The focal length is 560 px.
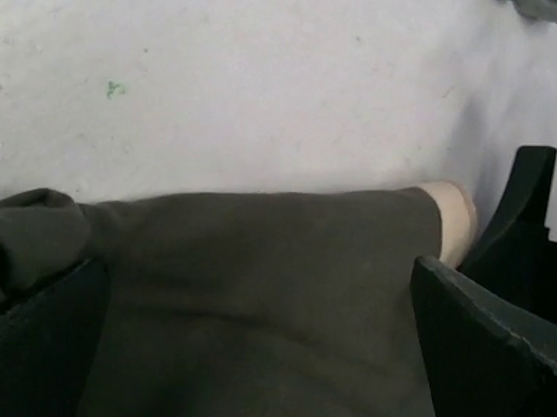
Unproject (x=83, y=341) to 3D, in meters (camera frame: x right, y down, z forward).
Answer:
(-0.046, 0.032, 0.136)

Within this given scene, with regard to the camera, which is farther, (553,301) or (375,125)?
(553,301)

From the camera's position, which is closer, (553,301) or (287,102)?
(287,102)

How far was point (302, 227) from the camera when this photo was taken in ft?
0.67

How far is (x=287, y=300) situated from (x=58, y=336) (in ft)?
0.30

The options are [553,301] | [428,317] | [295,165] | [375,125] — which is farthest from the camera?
[553,301]

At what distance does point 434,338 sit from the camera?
129 millimetres

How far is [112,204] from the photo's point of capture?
159 millimetres

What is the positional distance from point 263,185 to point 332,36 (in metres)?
0.08

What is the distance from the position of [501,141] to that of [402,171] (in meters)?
0.13

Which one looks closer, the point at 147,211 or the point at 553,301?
the point at 147,211

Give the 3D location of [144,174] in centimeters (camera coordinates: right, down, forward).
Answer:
(-4.0, -1.0, 16.9)

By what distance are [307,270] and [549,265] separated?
16.1cm

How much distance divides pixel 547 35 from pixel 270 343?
390 mm

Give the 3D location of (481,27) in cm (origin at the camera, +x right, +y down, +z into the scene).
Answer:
(13.3, -11.8, 35.5)

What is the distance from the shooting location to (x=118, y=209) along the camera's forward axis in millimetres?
158

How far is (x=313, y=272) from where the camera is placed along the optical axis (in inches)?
8.05

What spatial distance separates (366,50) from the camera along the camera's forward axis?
0.845 feet

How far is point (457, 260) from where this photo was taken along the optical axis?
274 millimetres

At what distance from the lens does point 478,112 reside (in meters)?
0.34

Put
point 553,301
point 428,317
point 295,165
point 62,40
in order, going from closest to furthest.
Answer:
1. point 428,317
2. point 62,40
3. point 295,165
4. point 553,301

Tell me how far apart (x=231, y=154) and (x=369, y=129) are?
0.09 m

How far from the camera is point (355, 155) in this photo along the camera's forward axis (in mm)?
244
